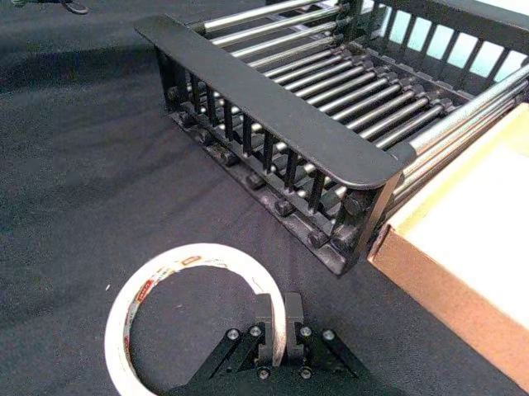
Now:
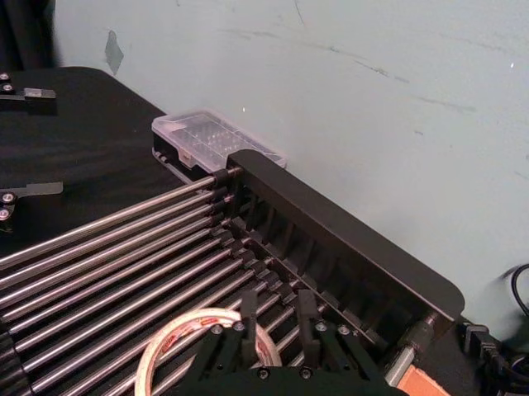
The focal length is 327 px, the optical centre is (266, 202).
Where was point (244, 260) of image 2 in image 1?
[364, 67]
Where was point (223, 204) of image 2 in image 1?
[344, 24]
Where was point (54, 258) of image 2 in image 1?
[240, 34]
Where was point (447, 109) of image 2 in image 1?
out of view
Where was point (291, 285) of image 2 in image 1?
[409, 80]
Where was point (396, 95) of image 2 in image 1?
out of view
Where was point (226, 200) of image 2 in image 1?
[347, 20]
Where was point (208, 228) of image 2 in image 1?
[329, 49]
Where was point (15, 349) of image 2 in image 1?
[217, 102]
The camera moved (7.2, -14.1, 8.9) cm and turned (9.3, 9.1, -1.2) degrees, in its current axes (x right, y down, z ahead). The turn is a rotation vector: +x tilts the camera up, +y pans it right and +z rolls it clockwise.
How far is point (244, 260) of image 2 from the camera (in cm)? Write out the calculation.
Same point in image 1: (364, 67)
Lens distortion: small
With the camera's turn undone = (364, 67) rotated by (-9.3, -9.1, 1.2) degrees = (308, 130)
Disparity in y = 130 - 260 = -130 px
Pixels from centre = 130 - 202 = -72 px
Depth = (focal length × move down - pixels from centre × move ahead) / disparity = (327 × (-14.1) - (-72) × 8.9) / (-130) = (-4610.7 - (-640.8)) / (-130) = -3969.9 / (-130) = 30.5 cm
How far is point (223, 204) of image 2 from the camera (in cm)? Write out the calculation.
Same point in image 1: (344, 24)
Lens distortion: small
With the camera's turn undone = (344, 24) rotated by (-9.3, -9.1, 1.2) degrees = (290, 92)
Disparity in y = 92 - 204 = -112 px
Pixels from centre = 92 - 202 = -110 px
Depth = (focal length × move down - pixels from centre × move ahead) / disparity = (327 × (-14.1) - (-110) × 8.9) / (-112) = (-4610.7 - (-979)) / (-112) = -3631.7 / (-112) = 32.4 cm
